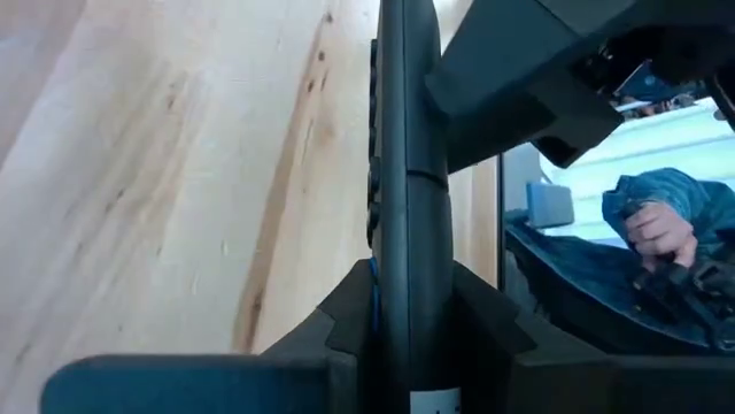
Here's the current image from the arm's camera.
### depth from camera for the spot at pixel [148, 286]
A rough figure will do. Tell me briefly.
It's 12 cm away.

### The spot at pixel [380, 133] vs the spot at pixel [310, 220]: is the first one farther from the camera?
Nope

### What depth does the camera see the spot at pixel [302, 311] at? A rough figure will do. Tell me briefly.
17 cm.

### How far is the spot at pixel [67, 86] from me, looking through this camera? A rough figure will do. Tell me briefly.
Around 11 cm.

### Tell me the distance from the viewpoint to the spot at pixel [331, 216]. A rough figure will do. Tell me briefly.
Around 19 cm.

